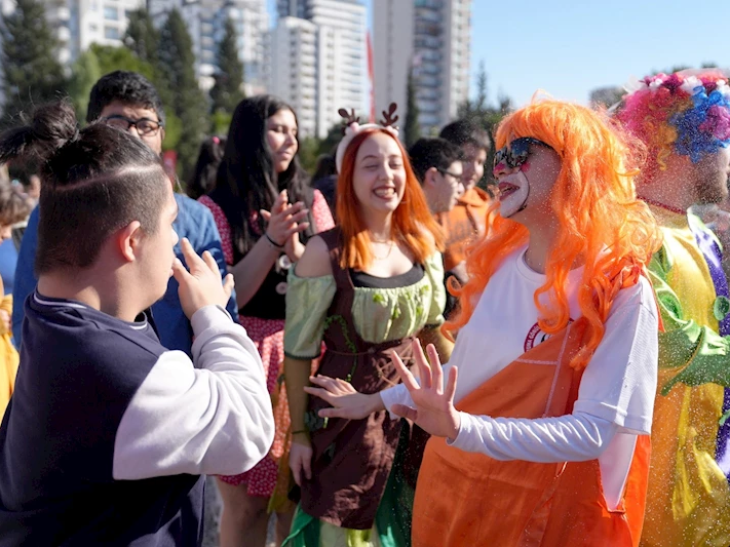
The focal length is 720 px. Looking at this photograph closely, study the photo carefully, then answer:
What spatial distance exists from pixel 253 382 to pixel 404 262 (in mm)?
1442

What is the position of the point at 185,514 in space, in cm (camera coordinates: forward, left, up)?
(154, 38, -51)

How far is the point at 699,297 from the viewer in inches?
84.0

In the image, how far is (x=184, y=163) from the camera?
177 feet

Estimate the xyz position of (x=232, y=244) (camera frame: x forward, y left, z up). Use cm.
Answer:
(312, 57, 12)

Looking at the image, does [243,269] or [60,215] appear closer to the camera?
[60,215]

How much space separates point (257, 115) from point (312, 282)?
3.34ft

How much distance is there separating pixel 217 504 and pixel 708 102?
348 centimetres

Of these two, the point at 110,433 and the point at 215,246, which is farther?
the point at 215,246

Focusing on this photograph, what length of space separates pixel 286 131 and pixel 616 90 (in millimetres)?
1451

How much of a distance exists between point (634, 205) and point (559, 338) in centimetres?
40

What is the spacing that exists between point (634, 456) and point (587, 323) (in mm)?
360

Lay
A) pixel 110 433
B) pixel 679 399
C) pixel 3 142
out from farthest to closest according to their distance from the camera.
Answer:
pixel 679 399 → pixel 3 142 → pixel 110 433

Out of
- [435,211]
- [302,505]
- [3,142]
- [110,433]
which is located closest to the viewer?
[110,433]

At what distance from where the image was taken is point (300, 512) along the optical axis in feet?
8.81

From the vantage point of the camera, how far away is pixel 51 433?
135 cm

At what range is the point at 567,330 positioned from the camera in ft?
5.62

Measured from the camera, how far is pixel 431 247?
2.97m

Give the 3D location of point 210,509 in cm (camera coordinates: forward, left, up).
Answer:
(425, 90, -138)

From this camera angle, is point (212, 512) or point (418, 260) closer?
point (418, 260)

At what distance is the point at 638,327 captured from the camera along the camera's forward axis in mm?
1614

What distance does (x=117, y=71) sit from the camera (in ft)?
8.61

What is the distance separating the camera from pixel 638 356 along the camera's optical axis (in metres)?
1.61
